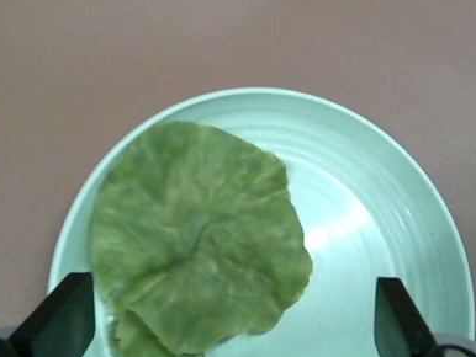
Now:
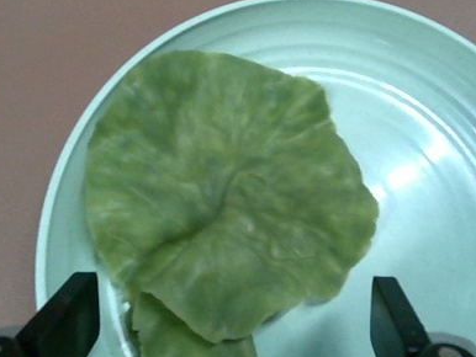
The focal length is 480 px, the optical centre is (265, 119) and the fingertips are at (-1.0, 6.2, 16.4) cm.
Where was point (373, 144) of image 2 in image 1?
[317, 213]
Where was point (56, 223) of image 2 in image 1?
[67, 248]
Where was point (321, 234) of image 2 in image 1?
[266, 280]
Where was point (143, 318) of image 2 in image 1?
[125, 329]
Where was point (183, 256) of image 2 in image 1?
[161, 286]
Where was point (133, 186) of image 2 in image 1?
[129, 226]
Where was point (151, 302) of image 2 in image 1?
[133, 318]
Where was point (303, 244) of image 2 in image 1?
[252, 286]
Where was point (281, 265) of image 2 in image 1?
[234, 301]
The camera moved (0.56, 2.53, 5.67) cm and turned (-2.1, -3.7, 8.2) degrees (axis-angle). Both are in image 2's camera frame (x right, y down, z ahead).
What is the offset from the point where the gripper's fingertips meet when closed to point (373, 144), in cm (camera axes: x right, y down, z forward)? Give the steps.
In image 1: (317, 213)
Lens distortion: small
Corrected for the turn = (317, 213) rotated by (2.1, 3.7, -8.2) degrees = (360, 185)
Disparity in y = 185 - 144 = 41 px
Pixels from centre = 185 - 119 = 66 px
Depth = (focal length × move down - pixels from centre × move ahead) / disparity = (480 × 2.53 - 66 × 5.67) / 41 = (1214.4 - 374.22) / 41 = 840.18 / 41 = 20.5 cm
Right of the camera = (x - centre x) × depth / focal length = (373 - 265) × 20.5 / 480 = 4.6 cm
Down from the camera = (y - centre y) × depth / focal length = (144 - 119) × 20.5 / 480 = 1.1 cm
Offset = (right, down, depth) - fingertips = (4.6, 1.1, 20.5) - (-1.0, 6.2, 16.4) = (5.6, -5.1, 4.1) cm
Between the fingers? no
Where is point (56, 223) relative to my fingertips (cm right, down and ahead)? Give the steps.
In image 1: (67, 248)
Lens distortion: small
Corrected for the turn = (67, 248) rotated by (2.1, 3.7, -8.2) degrees = (122, 250)
Disparity in x = 122 - 56 = 66 px
Pixels from centre = 122 - 265 = -143 px
Depth = (focal length × move right - pixels from centre × move ahead) / disparity = (480 × 0.56 - (-143) × 5.67) / 66 = (268.8 - (-810.81)) / 66 = 1079.61 / 66 = 16.4 cm
Right of the camera = (x - centre x) × depth / focal length = (56 - 265) × 16.4 / 480 = -7.1 cm
Down from the camera = (y - centre y) × depth / focal length = (223 - 119) × 16.4 / 480 = 3.6 cm
Offset = (right, down, depth) - fingertips = (-7.1, 3.6, 16.4) - (-1.0, 6.2, 16.4) = (-6.1, -2.6, 0.0) cm
Between the fingers? no
